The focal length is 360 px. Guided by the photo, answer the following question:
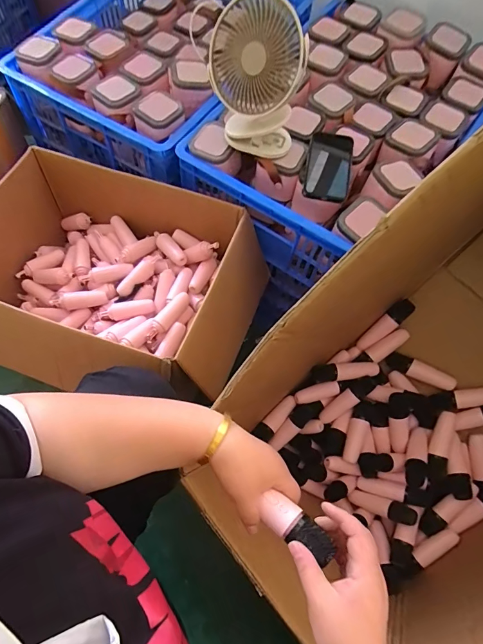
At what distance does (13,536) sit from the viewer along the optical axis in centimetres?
20.9

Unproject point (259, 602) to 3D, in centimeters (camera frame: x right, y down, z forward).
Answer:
(4.0, 60.4, 68.9)

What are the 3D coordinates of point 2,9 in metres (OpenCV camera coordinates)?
(-0.738, -0.926, 1.239)

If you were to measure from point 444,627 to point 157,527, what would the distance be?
54.4cm

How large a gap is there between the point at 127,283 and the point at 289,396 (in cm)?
42.5

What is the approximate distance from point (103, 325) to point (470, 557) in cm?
82.7

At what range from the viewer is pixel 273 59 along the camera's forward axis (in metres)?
0.671

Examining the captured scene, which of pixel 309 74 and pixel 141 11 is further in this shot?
pixel 141 11

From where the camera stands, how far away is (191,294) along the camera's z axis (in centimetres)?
80.0

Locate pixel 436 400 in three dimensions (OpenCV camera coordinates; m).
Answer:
(0.382, 0.166, 0.743)

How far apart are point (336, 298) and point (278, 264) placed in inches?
13.20

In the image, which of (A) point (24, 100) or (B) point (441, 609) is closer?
(B) point (441, 609)

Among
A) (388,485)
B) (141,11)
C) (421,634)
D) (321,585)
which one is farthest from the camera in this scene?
(141,11)

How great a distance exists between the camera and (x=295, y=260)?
0.826 meters

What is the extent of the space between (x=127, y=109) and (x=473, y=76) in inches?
27.39

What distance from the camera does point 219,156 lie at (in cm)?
74.9

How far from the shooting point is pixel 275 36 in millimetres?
645

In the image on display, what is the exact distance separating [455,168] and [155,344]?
1.814ft

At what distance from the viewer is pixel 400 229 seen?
18.09 inches

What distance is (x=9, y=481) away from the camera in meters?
0.240

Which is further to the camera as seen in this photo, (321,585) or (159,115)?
(159,115)

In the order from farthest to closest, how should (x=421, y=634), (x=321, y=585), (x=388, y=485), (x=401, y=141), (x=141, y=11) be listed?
1. (x=141, y=11)
2. (x=401, y=141)
3. (x=388, y=485)
4. (x=421, y=634)
5. (x=321, y=585)

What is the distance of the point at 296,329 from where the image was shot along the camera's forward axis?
49.6 cm
